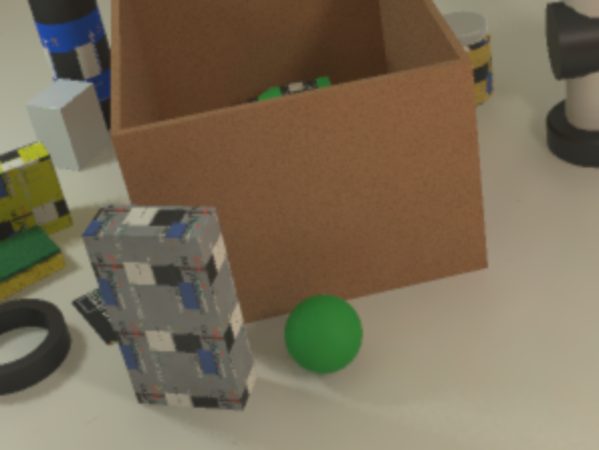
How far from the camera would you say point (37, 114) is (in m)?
1.22

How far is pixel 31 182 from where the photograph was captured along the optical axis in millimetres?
1107

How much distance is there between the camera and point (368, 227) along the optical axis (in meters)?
0.94

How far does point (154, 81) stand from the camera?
4.124ft

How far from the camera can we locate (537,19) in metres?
1.38

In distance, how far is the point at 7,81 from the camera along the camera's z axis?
147.1 cm

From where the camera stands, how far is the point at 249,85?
4.193ft

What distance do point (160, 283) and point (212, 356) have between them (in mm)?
79

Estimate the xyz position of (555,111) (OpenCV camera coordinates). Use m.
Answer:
(0.277, -0.122, 1.120)

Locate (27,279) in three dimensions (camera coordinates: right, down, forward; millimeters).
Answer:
(-271, 54, 1073)

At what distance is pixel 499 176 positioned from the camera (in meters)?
1.10

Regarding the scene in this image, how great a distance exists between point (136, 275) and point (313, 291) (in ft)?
0.66

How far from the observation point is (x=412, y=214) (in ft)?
3.07

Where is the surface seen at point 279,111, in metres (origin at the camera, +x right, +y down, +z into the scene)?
(-0.016, -0.092, 0.858)

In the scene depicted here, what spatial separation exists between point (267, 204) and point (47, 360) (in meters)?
0.24
